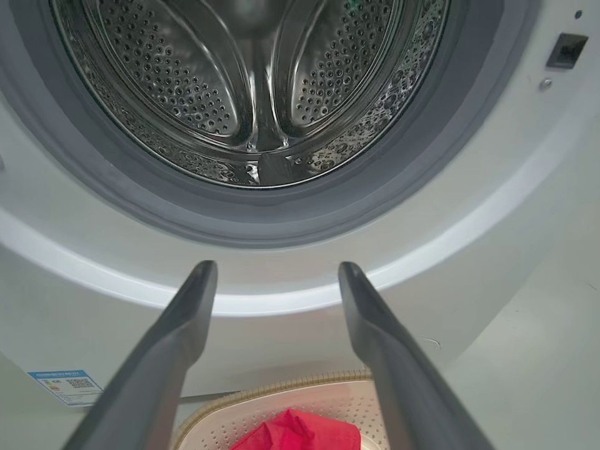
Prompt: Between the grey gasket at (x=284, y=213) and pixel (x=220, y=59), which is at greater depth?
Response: pixel (x=220, y=59)

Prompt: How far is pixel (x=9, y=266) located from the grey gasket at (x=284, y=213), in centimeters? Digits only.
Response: 22.1

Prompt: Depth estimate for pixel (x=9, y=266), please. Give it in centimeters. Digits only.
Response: 21.7

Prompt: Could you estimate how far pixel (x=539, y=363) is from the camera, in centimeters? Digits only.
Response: 52.7

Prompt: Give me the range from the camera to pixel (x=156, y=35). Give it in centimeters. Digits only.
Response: 47.2

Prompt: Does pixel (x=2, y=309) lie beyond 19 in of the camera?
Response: No

